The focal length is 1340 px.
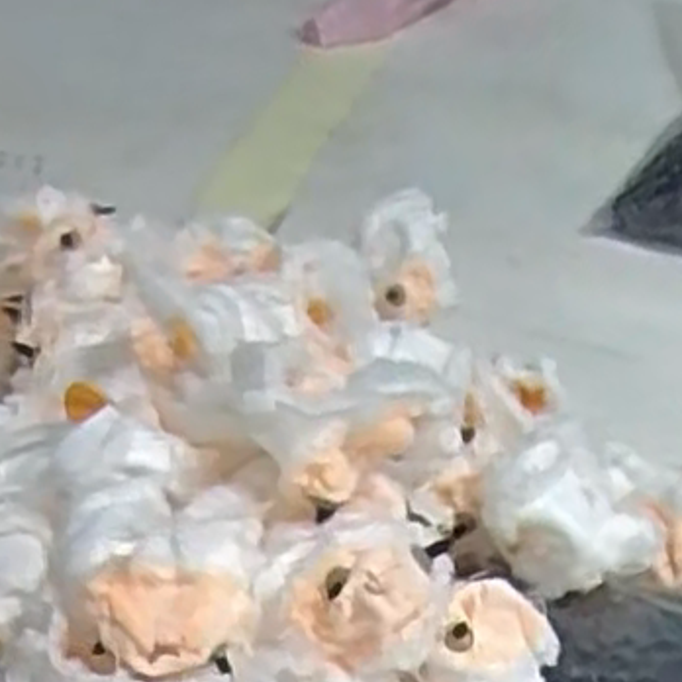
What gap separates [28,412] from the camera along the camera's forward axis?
1.386 ft

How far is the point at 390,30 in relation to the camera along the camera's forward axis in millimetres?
781

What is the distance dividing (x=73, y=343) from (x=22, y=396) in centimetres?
2.4

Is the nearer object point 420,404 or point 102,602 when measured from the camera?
point 102,602

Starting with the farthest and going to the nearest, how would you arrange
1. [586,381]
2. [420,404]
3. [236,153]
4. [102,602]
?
[236,153], [586,381], [420,404], [102,602]

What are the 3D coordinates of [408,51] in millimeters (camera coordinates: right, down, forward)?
(34, -152, 740)

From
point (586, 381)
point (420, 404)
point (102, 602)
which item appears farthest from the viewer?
point (586, 381)

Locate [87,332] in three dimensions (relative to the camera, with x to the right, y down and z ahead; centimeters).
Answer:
(-8.5, -0.3, 44.3)

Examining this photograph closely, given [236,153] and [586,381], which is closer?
[586,381]

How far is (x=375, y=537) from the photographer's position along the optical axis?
13.85 inches

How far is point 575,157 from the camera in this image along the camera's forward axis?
67.1 cm

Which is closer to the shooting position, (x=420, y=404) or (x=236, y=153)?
(x=420, y=404)

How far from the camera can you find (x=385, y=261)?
1.867ft

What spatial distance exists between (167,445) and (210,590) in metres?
0.054

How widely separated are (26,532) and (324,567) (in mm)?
87

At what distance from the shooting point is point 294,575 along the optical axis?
1.148 ft

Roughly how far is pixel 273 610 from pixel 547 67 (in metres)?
0.438

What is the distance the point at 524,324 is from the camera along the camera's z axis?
0.592 meters

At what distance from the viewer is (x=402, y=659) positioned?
1.155 feet

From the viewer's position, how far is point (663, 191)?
619 millimetres

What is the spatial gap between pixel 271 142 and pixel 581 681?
0.374 meters

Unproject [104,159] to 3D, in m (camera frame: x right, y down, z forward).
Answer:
(-0.121, -0.092, 0.688)

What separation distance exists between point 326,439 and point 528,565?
10.6 centimetres
